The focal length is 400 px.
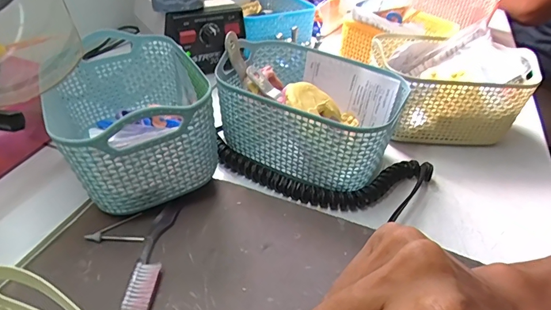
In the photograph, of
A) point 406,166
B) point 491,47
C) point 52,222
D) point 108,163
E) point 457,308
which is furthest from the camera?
point 491,47

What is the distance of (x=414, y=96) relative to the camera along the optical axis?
389 millimetres

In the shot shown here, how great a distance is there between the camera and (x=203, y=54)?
50.1 centimetres

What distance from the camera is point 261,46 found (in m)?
0.42

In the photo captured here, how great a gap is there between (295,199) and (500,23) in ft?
2.23

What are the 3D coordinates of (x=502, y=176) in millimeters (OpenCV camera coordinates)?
(237, 22, 409)

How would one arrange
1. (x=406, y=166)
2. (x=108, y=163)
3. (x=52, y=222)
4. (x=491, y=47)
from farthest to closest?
(x=491, y=47), (x=406, y=166), (x=52, y=222), (x=108, y=163)

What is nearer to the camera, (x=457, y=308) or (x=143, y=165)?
(x=457, y=308)

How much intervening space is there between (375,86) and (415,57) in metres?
0.13

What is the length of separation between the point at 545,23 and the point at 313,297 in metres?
0.96

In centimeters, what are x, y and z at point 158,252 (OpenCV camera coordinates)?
(-8.7, 7.3, 29.9)

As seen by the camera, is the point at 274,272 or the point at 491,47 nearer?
the point at 274,272

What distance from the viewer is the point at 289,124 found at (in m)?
0.33

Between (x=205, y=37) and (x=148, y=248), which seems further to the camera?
(x=205, y=37)

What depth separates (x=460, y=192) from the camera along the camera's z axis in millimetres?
377

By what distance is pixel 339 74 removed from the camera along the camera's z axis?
408 mm

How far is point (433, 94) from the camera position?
0.39 metres

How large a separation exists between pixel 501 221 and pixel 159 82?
0.36 m

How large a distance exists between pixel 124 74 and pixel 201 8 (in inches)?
5.35

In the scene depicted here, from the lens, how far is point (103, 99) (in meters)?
0.41

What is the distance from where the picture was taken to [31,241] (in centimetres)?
30.0

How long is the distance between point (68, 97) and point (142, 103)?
7.0cm

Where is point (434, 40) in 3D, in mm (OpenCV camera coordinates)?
(191, -137, 472)
